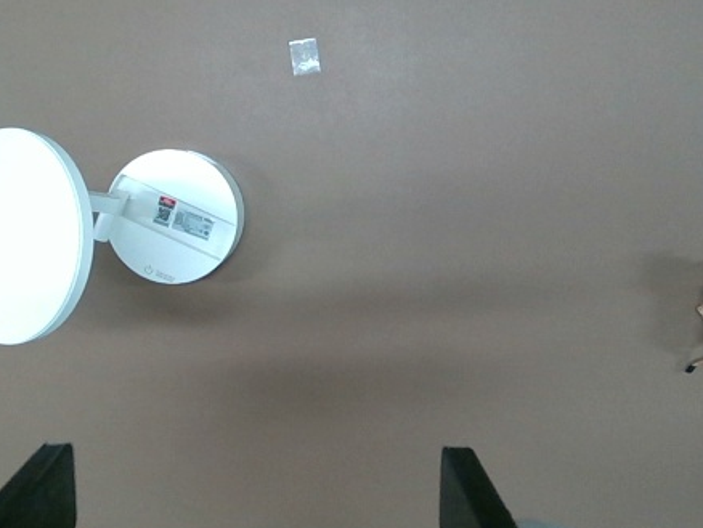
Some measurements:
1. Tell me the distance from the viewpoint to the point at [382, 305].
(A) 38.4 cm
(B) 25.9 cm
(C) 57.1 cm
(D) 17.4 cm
(C)
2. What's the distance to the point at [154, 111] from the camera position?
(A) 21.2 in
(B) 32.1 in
(A)
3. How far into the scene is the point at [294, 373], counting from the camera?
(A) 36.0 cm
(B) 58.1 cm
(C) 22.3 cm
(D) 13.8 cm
(B)
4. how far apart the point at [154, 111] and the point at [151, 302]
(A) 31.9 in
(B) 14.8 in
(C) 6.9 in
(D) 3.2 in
(C)
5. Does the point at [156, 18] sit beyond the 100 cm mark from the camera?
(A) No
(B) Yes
(A)
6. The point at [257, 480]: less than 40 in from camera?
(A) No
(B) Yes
(B)
